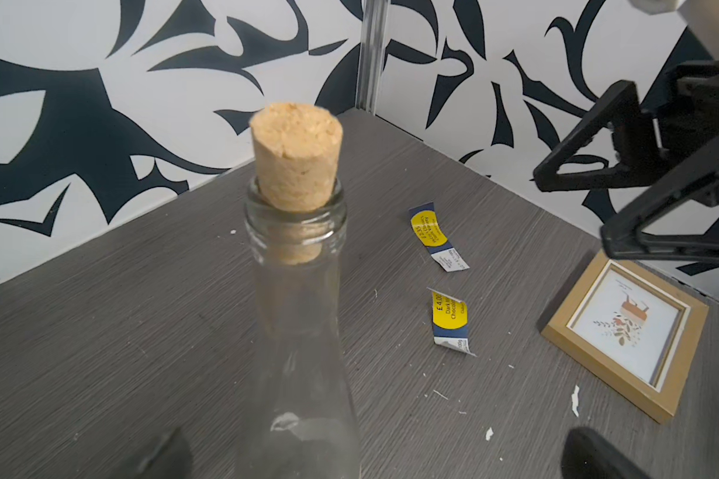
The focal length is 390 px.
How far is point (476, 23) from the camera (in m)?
0.66
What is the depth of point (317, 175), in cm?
9.4
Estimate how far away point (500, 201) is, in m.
0.66
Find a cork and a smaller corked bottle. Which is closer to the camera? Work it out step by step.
Cork: at (297, 133), depth ≈ 9.4 cm
Smaller corked bottle: at (297, 444), depth ≈ 17.0 cm
Depths: 9.4 < 17.0
Answer: cork
